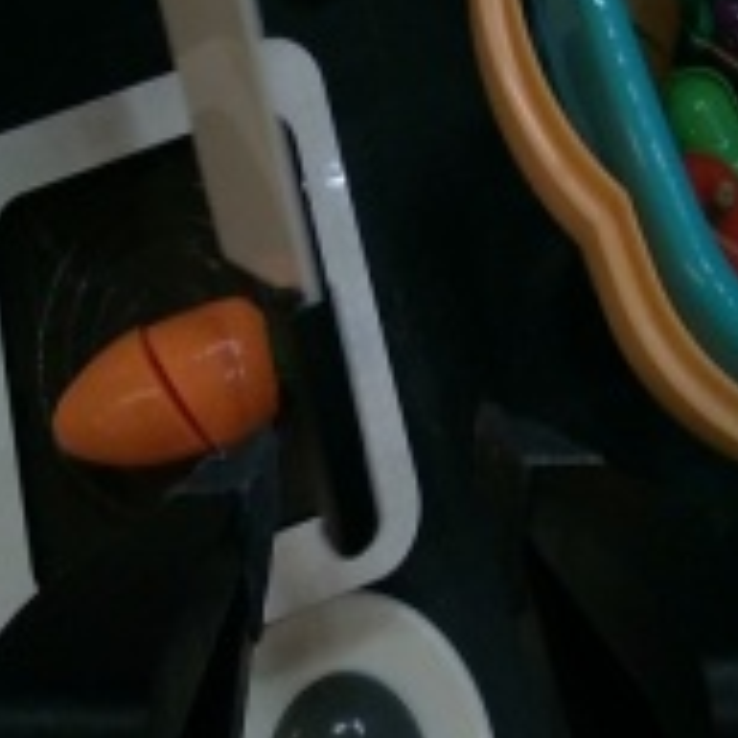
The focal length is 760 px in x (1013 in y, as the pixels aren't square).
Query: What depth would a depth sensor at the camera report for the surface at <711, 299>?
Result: 18.8 cm
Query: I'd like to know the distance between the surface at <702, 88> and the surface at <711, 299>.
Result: 12.6 cm
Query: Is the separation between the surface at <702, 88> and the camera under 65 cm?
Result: Yep
